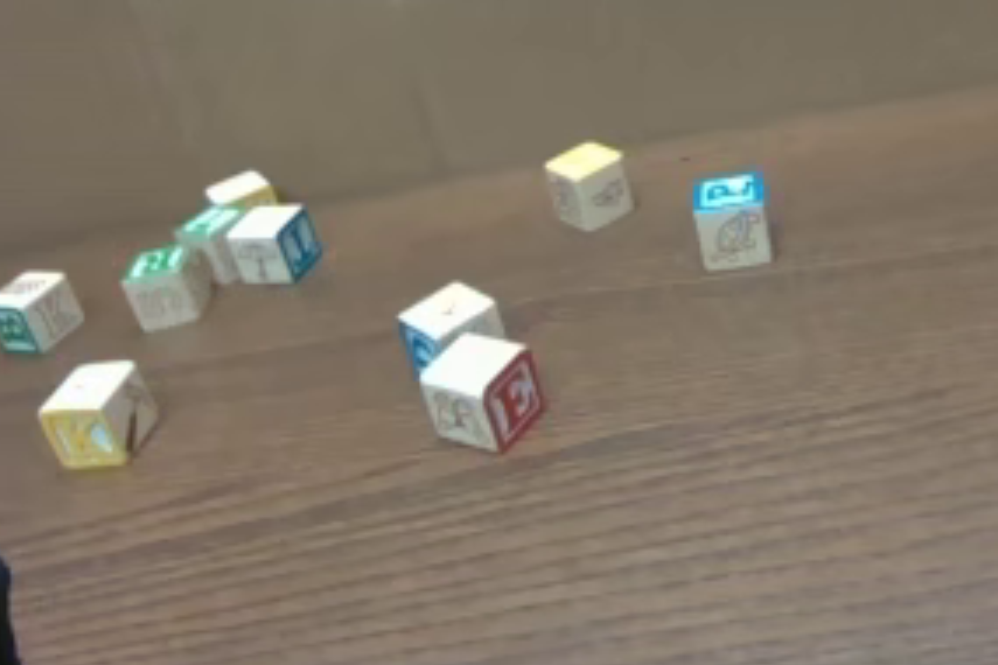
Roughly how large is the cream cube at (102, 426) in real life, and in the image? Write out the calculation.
Real span ≈ 4.5 cm
Opposite edges: (74, 369), (121, 463)
Span in the image = sqrt((121 - 74)^2 + (463 - 369)^2) = 105 px
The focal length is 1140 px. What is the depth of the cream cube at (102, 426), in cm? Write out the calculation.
Depth = focal length * real span / span in the image = 1140 * 4.5 / 105 = 48.9 cm
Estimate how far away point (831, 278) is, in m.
0.47
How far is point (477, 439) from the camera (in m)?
0.42
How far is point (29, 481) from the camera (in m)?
0.47
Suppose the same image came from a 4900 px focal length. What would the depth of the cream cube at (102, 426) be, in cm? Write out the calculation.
Depth = focal length * real span / span in the image = 4900 * 4.5 / 105 = 210.0 cm
